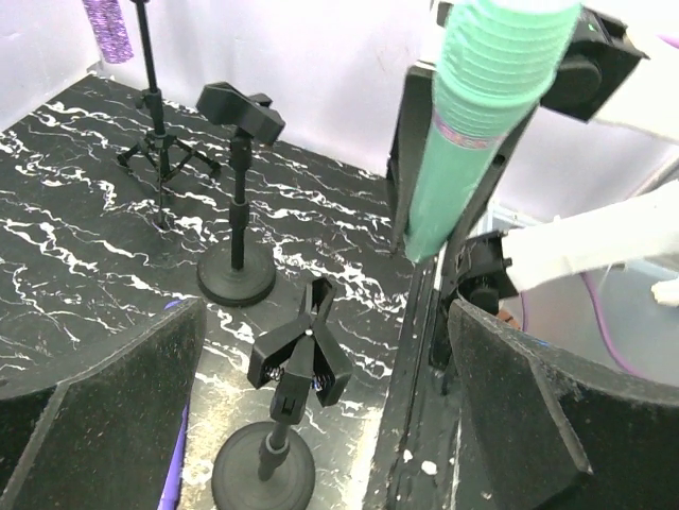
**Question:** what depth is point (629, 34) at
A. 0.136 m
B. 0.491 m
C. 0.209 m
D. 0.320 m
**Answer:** D

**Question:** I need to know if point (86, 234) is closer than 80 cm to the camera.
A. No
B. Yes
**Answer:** B

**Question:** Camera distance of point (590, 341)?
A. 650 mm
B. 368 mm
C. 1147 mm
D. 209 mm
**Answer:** A

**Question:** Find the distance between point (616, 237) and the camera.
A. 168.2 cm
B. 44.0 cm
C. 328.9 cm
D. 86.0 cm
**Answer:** B

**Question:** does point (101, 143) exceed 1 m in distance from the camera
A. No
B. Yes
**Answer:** A

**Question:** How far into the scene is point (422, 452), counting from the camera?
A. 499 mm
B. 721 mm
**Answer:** A

